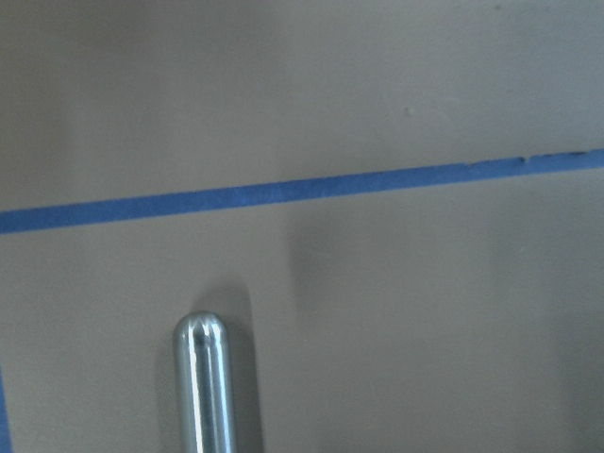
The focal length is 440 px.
distance from the spot at column 281, row 228 to the spot at column 9, row 219?
A: 12.1 cm B: 6.9 cm
Answer: A: 12.1 cm
From the viewpoint of this shot, is the spot at column 281, row 240 under 9 cm away?
A: No B: Yes
Answer: A: No
If I'm looking through this camera, how far away is the spot at column 281, row 228?
A: 21.0 cm B: 11.8 cm
Answer: A: 21.0 cm
